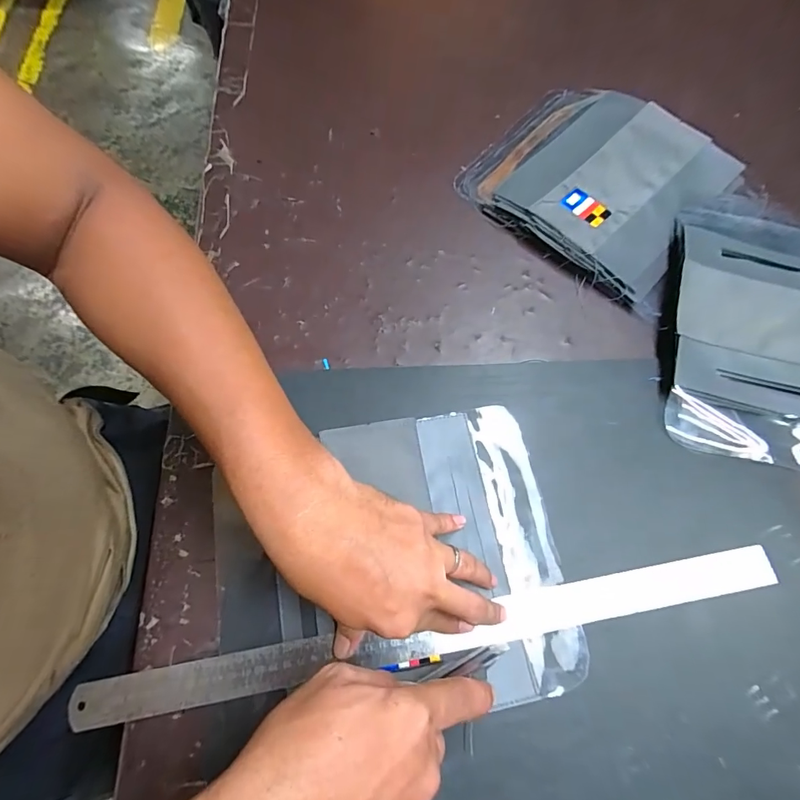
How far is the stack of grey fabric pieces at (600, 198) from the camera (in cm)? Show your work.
Edge pixels: (488, 148), (661, 279)
True size ≈ 23.7 cm
Size in pixels = sqrt((661 - 488)^2 + (279 - 148)^2) = 217 px
Focal length ≈ 430 px
Distance = focal length * true size / size in pixels = 430 * 23.7 / 217 = 47.0 cm
